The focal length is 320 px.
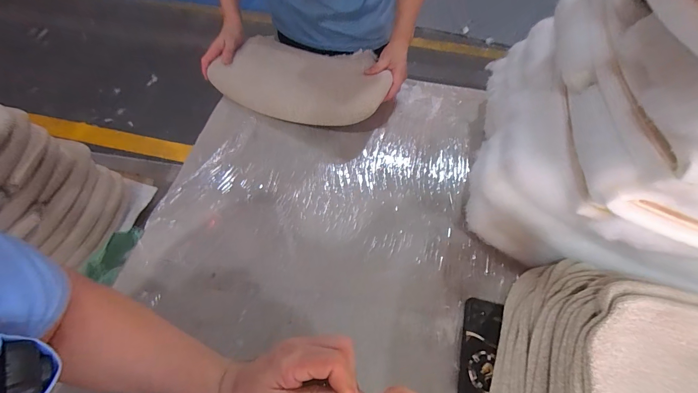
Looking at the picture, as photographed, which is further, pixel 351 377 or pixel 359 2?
pixel 359 2

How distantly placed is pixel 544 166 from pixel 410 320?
0.317m

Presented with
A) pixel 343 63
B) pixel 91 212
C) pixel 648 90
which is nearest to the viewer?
pixel 648 90

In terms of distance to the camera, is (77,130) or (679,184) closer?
(679,184)

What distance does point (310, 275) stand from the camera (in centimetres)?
56.3

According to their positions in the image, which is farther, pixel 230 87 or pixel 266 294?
pixel 230 87

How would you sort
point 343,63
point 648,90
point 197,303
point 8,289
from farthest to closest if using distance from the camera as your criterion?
point 343,63 > point 197,303 > point 648,90 > point 8,289

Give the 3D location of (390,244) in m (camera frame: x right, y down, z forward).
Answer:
(0.080, 0.092, 0.606)

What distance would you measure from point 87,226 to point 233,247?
85.0 cm

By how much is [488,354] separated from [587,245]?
22.5 cm

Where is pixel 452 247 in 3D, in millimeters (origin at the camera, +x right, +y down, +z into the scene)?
(200, 97, 607)

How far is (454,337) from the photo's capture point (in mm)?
516

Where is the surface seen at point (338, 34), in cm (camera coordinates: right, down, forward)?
(-2.7, -43.0, 83.8)

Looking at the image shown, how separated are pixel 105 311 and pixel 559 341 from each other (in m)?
0.508

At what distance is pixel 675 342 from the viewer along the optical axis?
349 millimetres

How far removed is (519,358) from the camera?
1.409ft

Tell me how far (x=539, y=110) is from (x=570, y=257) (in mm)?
236

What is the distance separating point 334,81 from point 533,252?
1.732 ft

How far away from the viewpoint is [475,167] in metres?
0.637

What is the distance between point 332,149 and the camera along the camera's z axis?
71.7 centimetres

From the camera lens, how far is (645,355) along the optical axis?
345 millimetres

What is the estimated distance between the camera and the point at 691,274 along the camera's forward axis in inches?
16.94

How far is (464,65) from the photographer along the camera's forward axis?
180.9 cm
